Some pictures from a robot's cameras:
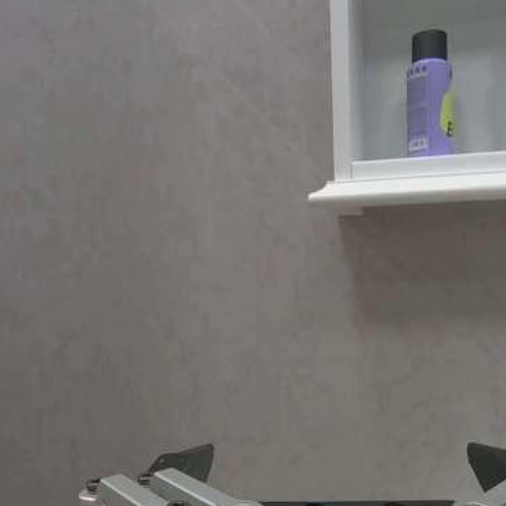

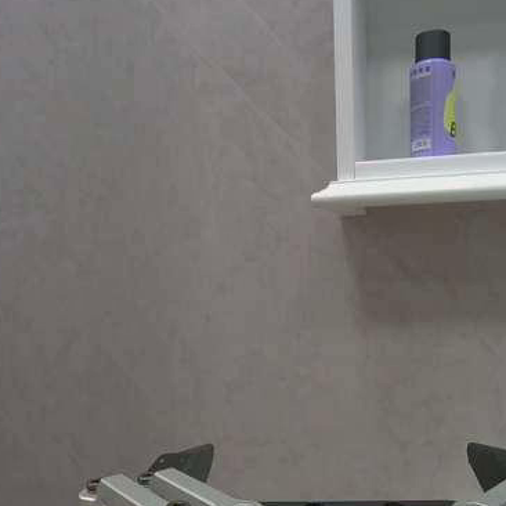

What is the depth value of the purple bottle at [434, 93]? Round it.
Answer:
45 cm
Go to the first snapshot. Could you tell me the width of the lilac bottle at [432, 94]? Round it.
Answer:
3 cm
